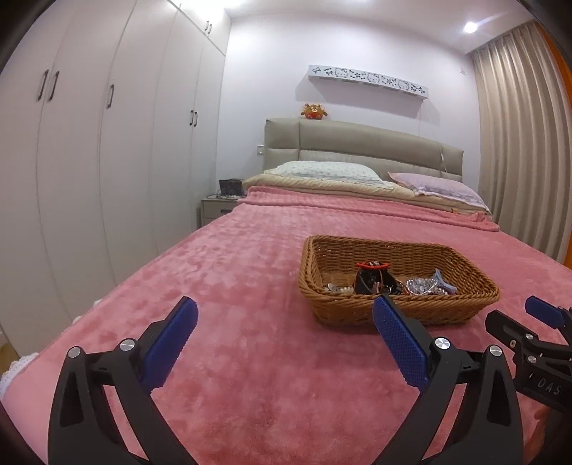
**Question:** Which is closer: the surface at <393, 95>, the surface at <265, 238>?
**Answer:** surface at <265, 238>

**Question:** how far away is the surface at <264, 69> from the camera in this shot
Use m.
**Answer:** 1.68

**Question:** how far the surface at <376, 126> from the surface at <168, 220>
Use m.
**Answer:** 1.92

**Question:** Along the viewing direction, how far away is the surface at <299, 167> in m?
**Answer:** 1.29

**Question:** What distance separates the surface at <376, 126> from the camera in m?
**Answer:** 1.74

